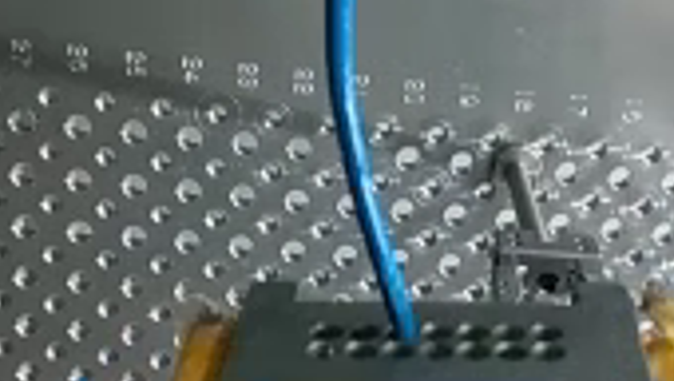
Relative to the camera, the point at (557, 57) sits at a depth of 17 in.
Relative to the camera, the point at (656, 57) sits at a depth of 17 in.
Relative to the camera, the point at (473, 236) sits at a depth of 18 in.
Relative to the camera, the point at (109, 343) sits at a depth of 18 in.
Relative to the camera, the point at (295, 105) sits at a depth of 17 in.
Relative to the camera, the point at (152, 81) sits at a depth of 17 in.
